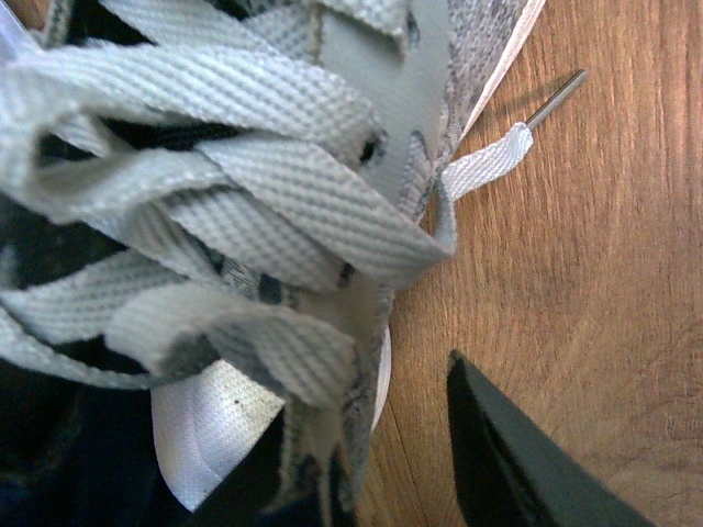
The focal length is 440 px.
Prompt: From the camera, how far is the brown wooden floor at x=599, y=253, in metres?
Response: About 0.127 m

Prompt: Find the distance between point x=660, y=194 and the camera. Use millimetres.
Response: About 116 mm

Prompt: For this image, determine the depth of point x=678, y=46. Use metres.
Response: About 0.103 m

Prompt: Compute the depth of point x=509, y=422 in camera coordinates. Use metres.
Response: About 0.075 m

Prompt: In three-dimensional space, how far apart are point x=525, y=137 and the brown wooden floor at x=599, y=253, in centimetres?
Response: About 4.1 cm

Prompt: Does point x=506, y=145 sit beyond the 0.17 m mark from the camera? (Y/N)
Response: N

